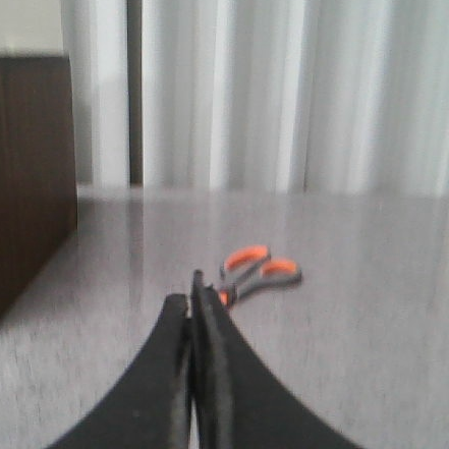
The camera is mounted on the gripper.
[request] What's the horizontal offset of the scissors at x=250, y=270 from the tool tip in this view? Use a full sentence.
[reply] Relative to the jaws, the side-to-side position of the scissors at x=250, y=270 is 2.4 in to the right.
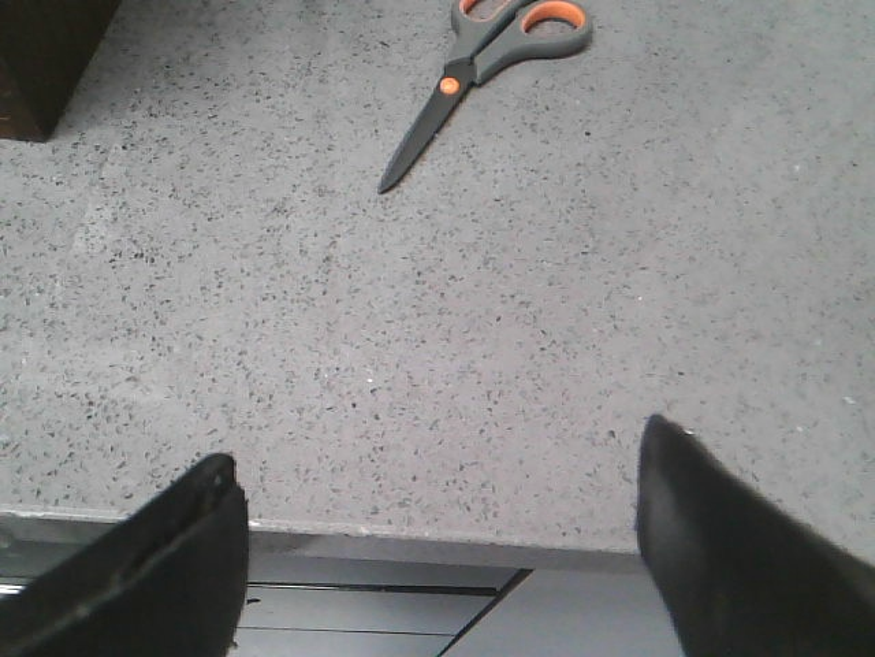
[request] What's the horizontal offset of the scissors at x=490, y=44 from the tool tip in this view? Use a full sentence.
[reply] Relative to the jaws, the side-to-side position of the scissors at x=490, y=44 is 1.1 in to the right.
